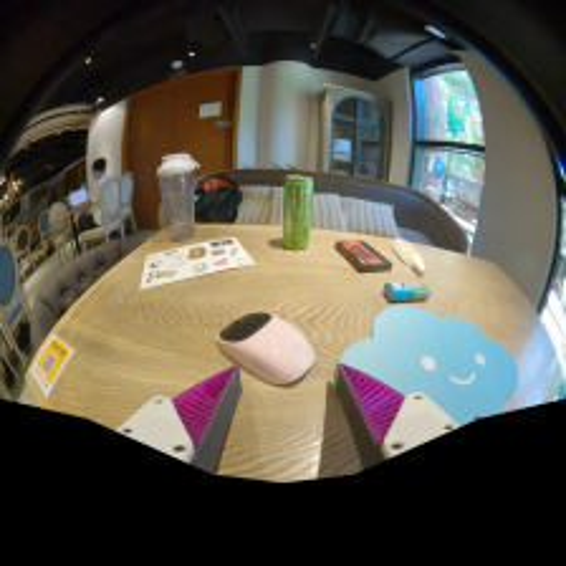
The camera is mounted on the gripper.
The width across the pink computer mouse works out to 5.8 centimetres.
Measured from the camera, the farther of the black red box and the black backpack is the black backpack.
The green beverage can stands 14.5 centimetres high.
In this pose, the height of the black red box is 1.7 centimetres.
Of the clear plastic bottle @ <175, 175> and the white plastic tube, the white plastic tube is less tall.
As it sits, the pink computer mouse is 3.3 centimetres tall.
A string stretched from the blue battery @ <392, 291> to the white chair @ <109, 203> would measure 279.6 centimetres.
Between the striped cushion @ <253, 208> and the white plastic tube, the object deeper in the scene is the striped cushion.
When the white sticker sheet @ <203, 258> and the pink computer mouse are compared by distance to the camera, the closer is the pink computer mouse.
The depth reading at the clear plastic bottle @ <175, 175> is 40.8 centimetres.
